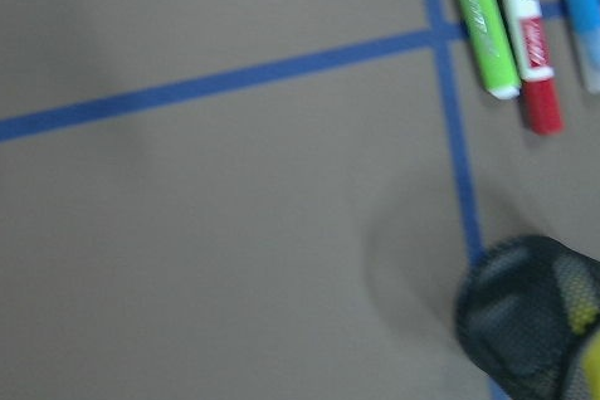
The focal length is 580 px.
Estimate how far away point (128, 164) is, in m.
0.286
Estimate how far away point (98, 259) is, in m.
0.286
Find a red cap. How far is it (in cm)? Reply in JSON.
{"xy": [540, 96], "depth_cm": 31.7}
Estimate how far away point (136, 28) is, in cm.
28.3
